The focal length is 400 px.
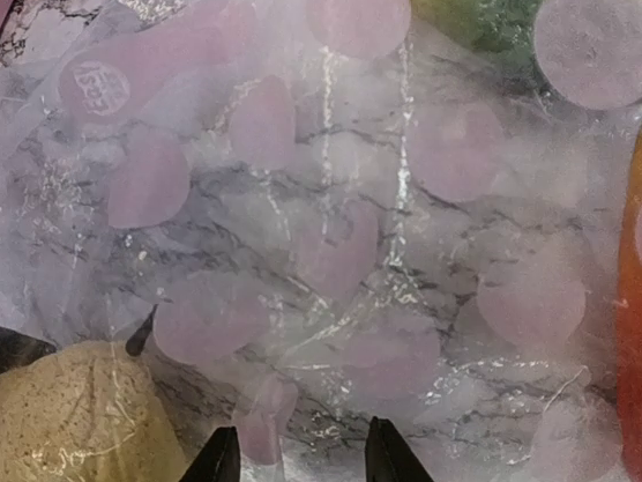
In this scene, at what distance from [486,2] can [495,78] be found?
0.029 meters

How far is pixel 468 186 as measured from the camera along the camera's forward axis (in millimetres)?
108

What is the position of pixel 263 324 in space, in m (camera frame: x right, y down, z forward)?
(-0.017, 0.025, 0.119)

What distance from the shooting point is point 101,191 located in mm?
137

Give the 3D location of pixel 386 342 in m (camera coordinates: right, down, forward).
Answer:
(0.019, 0.029, 0.110)

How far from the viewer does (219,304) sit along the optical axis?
0.122 m

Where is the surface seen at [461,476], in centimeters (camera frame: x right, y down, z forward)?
(4.4, 7.1, 10.2)

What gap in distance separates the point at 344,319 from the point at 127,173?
94 mm

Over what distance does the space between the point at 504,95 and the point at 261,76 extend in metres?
0.078

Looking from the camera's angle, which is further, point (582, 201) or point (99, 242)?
point (99, 242)

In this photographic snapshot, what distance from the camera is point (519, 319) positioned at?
102 mm

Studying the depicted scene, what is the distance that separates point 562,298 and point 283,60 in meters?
0.115

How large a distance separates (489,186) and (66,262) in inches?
6.21

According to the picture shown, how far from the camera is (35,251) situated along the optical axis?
0.476 feet

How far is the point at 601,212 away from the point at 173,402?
0.151 m

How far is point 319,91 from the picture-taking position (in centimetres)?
12.0

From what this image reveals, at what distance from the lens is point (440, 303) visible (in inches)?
4.24

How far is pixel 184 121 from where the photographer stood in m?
0.130

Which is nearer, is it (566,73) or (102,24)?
(566,73)

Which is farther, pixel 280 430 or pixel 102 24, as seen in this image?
pixel 102 24

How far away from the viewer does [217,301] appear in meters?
0.123
